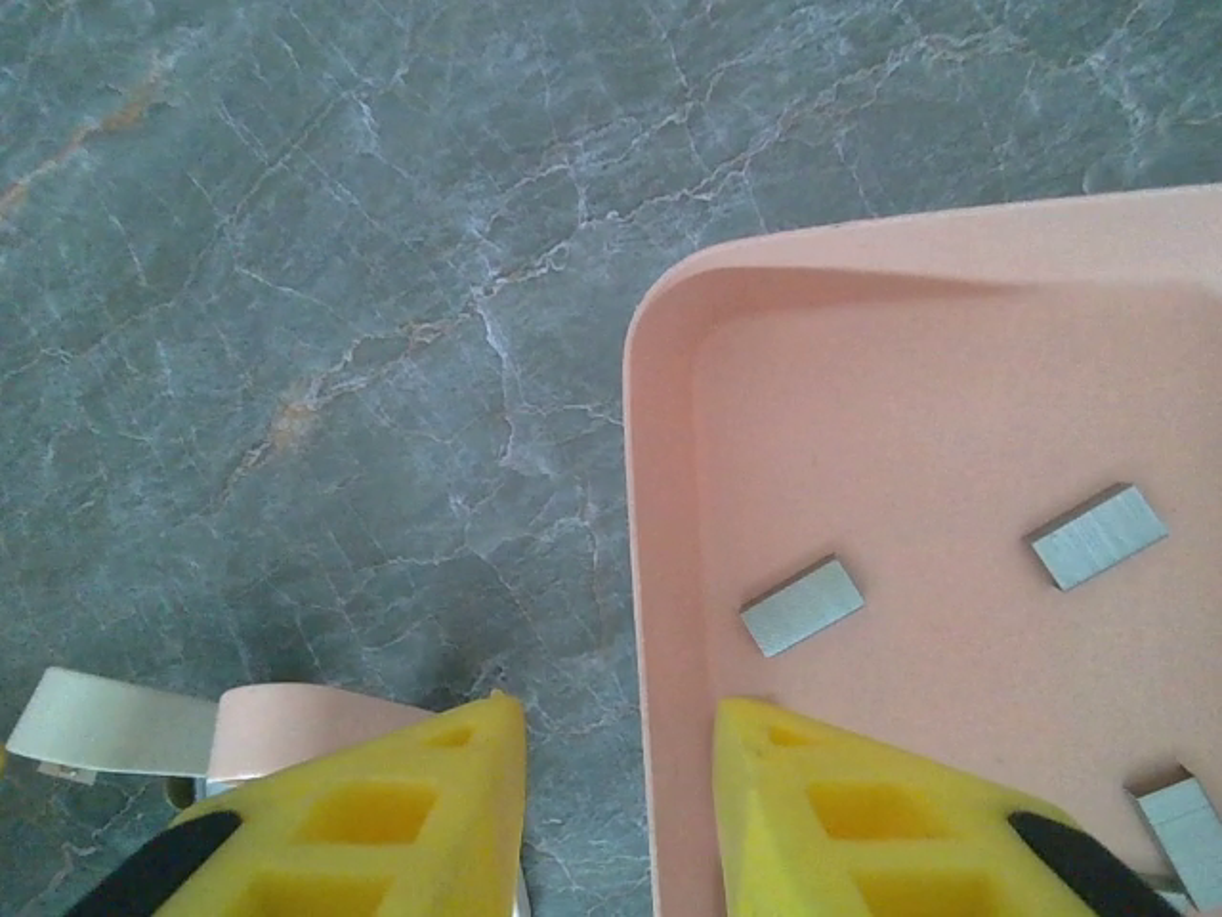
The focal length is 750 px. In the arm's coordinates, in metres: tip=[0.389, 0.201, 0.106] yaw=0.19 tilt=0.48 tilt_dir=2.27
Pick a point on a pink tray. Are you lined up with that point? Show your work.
Pink tray: at (888, 392)
Spot straight below the gripper: (706, 593)
Gap right in the picture ~ 0.039 m
Gap up in the picture ~ 0.045 m
Picture right, in the arm's axes = (cos(yaw), sin(yaw)) = (cos(0.19), sin(0.19)) = (0.982, 0.189)
Picture up, in the arm's axes = (-sin(yaw), cos(yaw)) = (-0.189, 0.982)
Move = gap right * picture right + gap up * picture up = 0.039 * (0.982, 0.189) + 0.045 * (-0.189, 0.982) = (0.030, 0.052) m
Target = tip + move = (0.389, 0.201) + (0.030, 0.052) = (0.419, 0.253) m
Distance to move = sqrt(0.030**2 + 0.052**2) = 0.060 m
Lined up (within 0.02 m)? 0.060 >= 0.02, so no
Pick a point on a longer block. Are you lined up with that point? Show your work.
Longer block: at (1100, 533)
Spot straight below the gripper: (706, 593)
Gap right in the picture ~ 0.080 m
Gap up in the picture ~ 0.016 m
Picture right, in the arm's axes = (cos(yaw), sin(yaw)) = (cos(0.19), sin(0.19)) = (0.982, 0.189)
Picture up, in the arm's axes = (-sin(yaw), cos(yaw)) = (-0.189, 0.982)
Move = gap right * picture right + gap up * picture up = 0.080 * (0.982, 0.189) + 0.016 * (-0.189, 0.982) = (0.076, 0.031) m
Target = tip + move = (0.389, 0.201) + (0.076, 0.031) = (0.465, 0.232) m
Distance to move = sqrt(0.076**2 + 0.031**2) = 0.082 m
Lined up (within 0.02 m)? 0.082 >= 0.02, so no
